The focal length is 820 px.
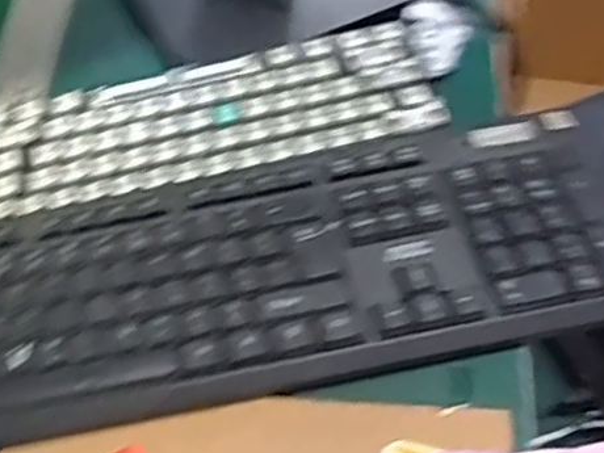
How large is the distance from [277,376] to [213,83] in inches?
8.22

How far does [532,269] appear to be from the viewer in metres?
0.44

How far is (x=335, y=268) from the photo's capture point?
43.8cm

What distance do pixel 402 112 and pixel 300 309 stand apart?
0.514 ft

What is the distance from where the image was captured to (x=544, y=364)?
28.28 inches

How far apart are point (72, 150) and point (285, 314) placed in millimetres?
179

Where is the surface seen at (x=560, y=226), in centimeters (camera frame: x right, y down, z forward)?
(13.7, 0.1, 45.8)

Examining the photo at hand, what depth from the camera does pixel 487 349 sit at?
0.43 metres

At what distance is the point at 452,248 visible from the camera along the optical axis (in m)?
0.45

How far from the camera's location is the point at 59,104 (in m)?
0.52

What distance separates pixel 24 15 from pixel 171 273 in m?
0.27

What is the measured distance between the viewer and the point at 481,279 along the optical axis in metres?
0.44

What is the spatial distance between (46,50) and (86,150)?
0.363ft

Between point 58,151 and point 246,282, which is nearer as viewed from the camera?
point 246,282

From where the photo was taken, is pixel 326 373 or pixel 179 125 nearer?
pixel 326 373

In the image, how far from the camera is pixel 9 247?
443 mm

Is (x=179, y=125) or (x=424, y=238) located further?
(x=179, y=125)

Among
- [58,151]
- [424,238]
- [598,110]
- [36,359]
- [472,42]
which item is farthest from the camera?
[598,110]

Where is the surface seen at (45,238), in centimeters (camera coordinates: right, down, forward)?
(-14.4, 0.6, 44.7)

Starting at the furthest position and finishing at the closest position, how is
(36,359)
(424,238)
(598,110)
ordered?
(598,110) > (424,238) > (36,359)

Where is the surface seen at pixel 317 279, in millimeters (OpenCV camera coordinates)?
(7, 28, 433)

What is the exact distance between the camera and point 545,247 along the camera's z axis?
448mm

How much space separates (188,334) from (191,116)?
0.16 metres
